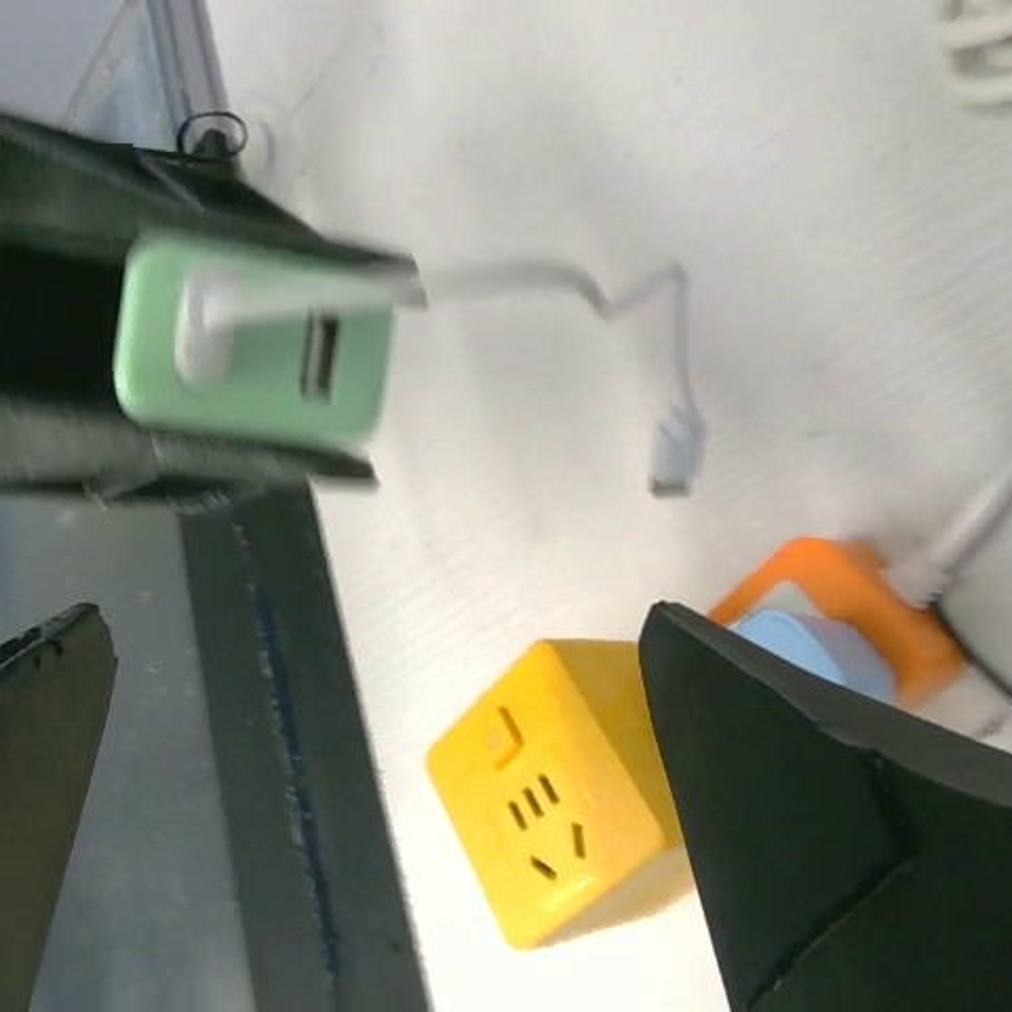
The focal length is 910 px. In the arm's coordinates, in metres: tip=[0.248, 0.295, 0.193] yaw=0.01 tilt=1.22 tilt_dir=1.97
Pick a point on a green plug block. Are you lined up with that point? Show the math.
Green plug block: pixel (296, 395)
Going straight down, the gripper lands at: (813, 644)
Offset right in the image ~ -0.003 m
Offset up in the image ~ 0.035 m
Image right, in the arm's axes = (cos(yaw), sin(yaw)) = (cos(0.01), sin(0.01)) = (1.000, 0.010)
Image up, in the arm's axes = (-sin(yaw), cos(yaw)) = (-0.010, 1.000)
Move = offset right * image right + offset up * image up = -0.003 * (1.000, 0.010) + 0.035 * (-0.010, 1.000) = (-0.003, 0.035) m
New position = tip + move = (0.248, 0.295) + (-0.003, 0.035) = (0.245, 0.330) m
Distance to move = sqrt((-0.003)**2 + 0.035**2) = 0.035 m
Lined up (within 0.02 m)? 0.035 >= 0.02, so no
